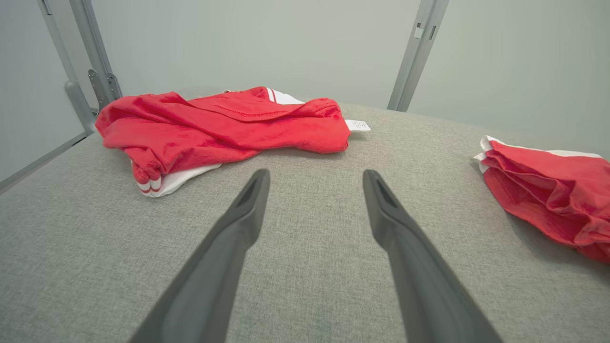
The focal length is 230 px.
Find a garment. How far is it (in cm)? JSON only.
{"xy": [181, 136], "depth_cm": 24.0}
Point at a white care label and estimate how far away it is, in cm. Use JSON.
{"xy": [356, 125], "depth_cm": 31.6}
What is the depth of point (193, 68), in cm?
76.8
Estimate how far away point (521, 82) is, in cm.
67.5
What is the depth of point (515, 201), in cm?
23.2
